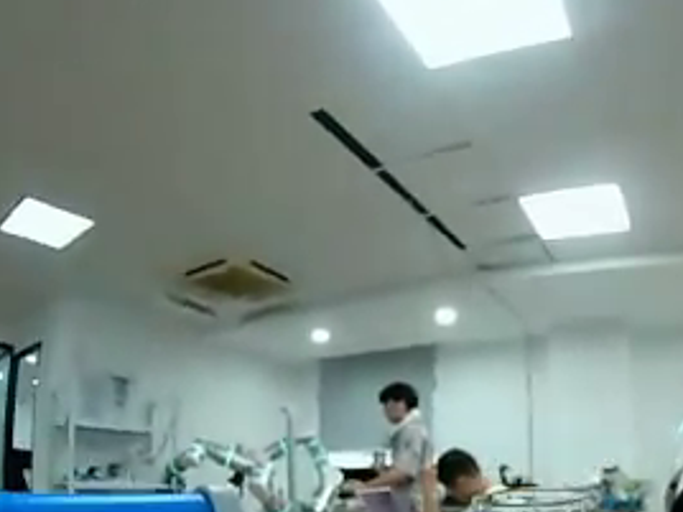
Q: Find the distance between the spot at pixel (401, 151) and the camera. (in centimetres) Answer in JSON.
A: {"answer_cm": 279.4}
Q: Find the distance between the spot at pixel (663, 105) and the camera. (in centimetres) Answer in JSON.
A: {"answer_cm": 212.7}
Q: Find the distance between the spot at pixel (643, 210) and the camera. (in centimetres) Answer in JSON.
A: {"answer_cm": 300.3}
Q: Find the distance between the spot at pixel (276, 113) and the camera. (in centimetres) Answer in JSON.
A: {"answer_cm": 256.0}
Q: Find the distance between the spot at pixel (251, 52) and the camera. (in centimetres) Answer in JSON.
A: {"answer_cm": 217.9}
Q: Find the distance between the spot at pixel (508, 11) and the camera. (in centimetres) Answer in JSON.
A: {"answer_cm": 177.9}
